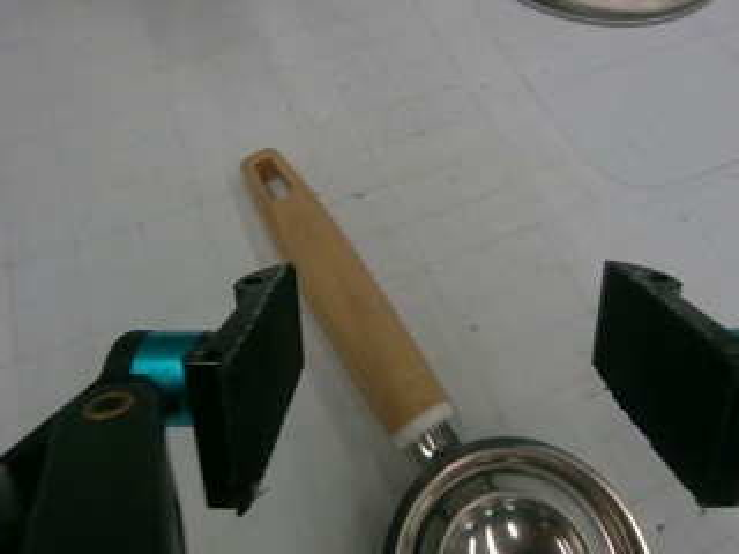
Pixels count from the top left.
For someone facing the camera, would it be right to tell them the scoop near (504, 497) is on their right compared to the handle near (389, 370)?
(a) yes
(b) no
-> b
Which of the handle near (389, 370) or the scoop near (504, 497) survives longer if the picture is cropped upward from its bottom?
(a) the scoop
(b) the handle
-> b
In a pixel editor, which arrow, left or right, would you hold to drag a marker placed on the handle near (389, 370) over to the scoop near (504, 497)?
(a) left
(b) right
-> b
